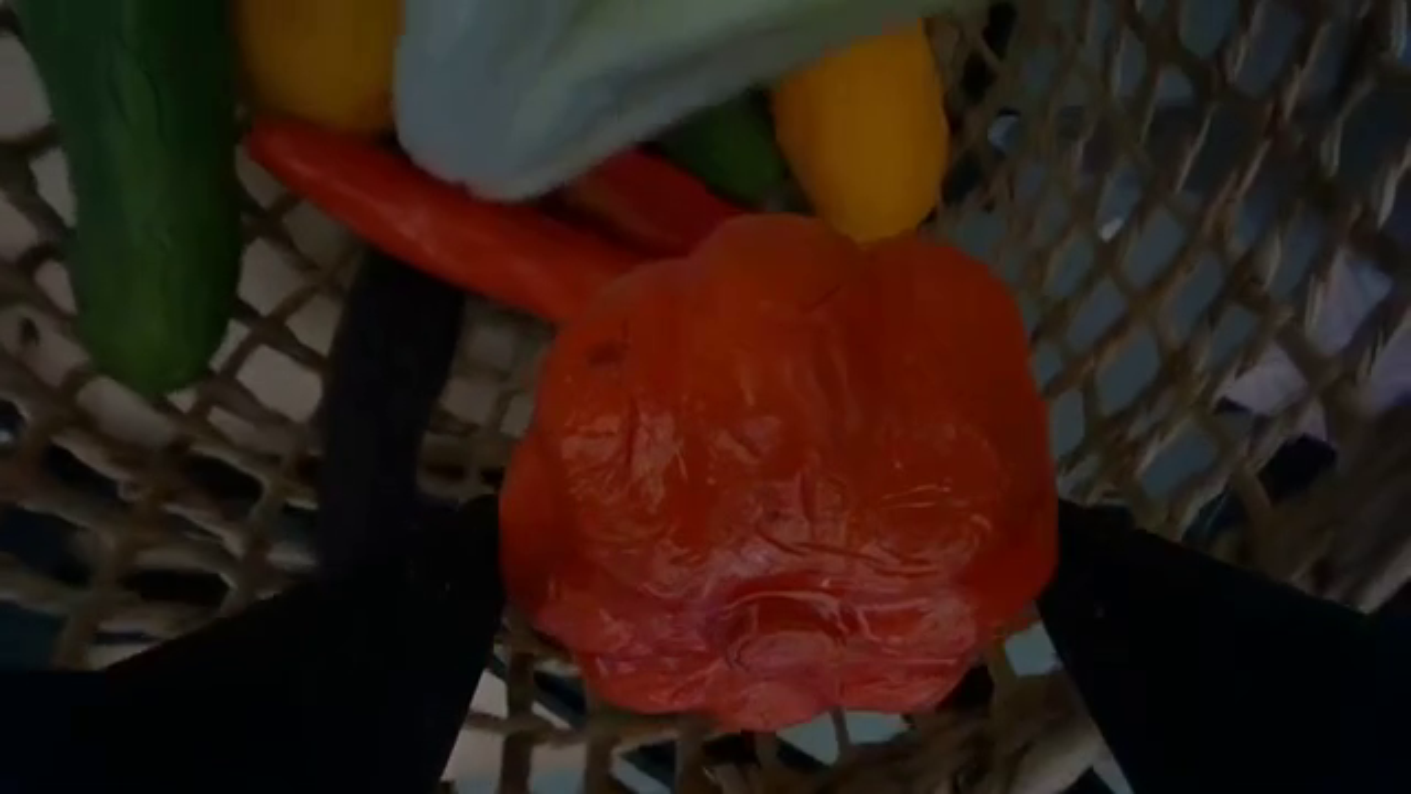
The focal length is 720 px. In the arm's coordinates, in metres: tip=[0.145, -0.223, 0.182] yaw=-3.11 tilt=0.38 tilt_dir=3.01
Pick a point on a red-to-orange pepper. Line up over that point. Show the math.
Red-to-orange pepper: pixel (781, 503)
Where the gripper would land: (776, 527)
Gap right in the picture ≈ -0.008 m
Gap up in the picture ≈ 0.015 m
Picture right, in the arm's axes = (cos(yaw), sin(yaw)) = (cos(-3.11), sin(-3.11)) = (-1.000, -0.032)
Picture up, in the arm's axes = (-sin(yaw), cos(yaw)) = (0.032, -1.000)
Move = gap right * picture right + gap up * picture up = -0.008 * (-1.000, -0.032) + 0.015 * (0.032, -1.000) = (0.008, -0.015) m
New position = tip + move = (0.145, -0.223) + (0.008, -0.015) = (0.153, -0.238) m
Length of the move = sqrt(0.008^2 + (-0.015)^2) = 0.017 m
Lined up to begin with (within 0.02 m)? 0.017 < 0.02, so yes
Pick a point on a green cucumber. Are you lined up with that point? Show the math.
Green cucumber: pixel (135, 56)
Where the gripper would land: (776, 527)
Gap right in the picture ≈ -0.097 m
Gap up in the picture ≈ 0.070 m
Picture right, in the arm's axes = (cos(yaw), sin(yaw)) = (cos(-3.11), sin(-3.11)) = (-1.000, -0.032)
Picture up, in the arm's axes = (-sin(yaw), cos(yaw)) = (0.032, -1.000)
Move = gap right * picture right + gap up * picture up = -0.097 * (-1.000, -0.032) + 0.070 * (0.032, -1.000) = (0.099, -0.067) m
New position = tip + move = (0.145, -0.223) + (0.099, -0.067) = (0.244, -0.290) m
Length of the move = sqrt(0.099^2 + (-0.067)^2) = 0.120 m
Lined up (within 0.02 m)? 0.120 >= 0.02, so no
